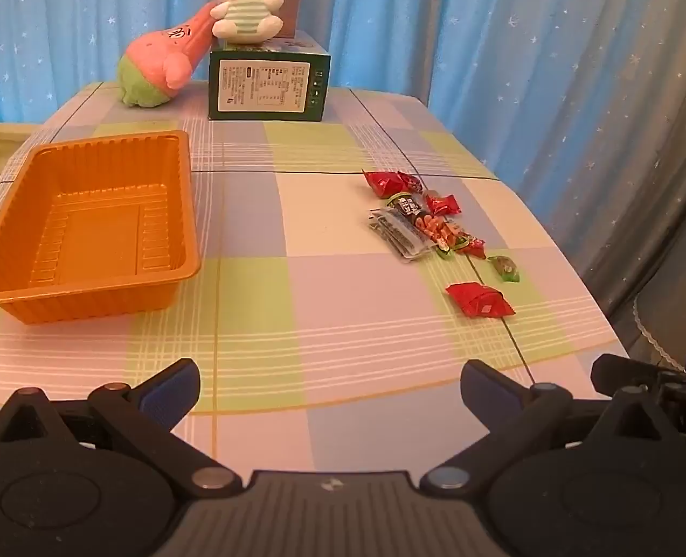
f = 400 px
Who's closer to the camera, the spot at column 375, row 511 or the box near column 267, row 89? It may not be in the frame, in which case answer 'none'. The spot at column 375, row 511.
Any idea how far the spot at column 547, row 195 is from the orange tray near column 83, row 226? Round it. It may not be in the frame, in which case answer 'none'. Approx. 125 cm.
